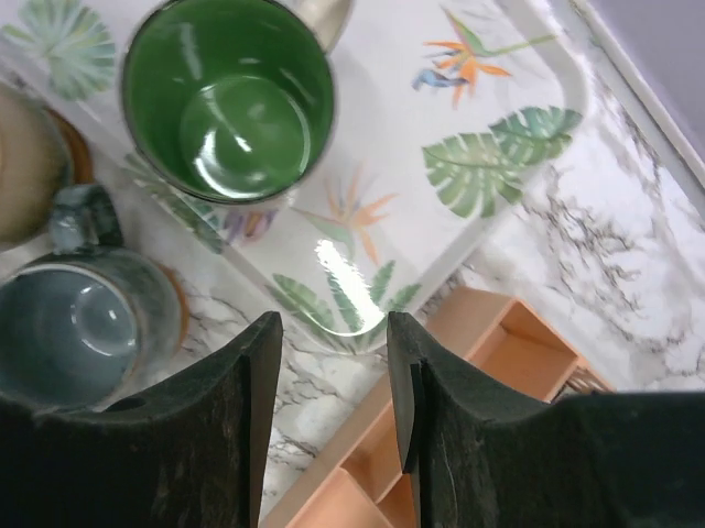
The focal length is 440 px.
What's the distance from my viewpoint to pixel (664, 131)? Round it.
38 centimetres.
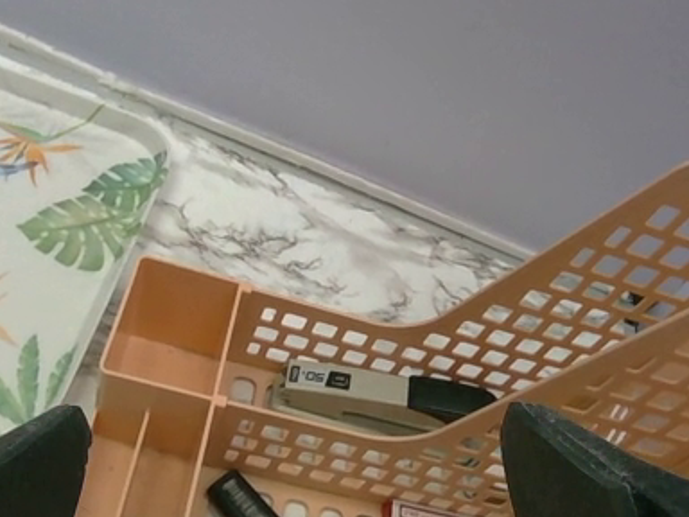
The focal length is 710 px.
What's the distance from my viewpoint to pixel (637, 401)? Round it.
34 centimetres.
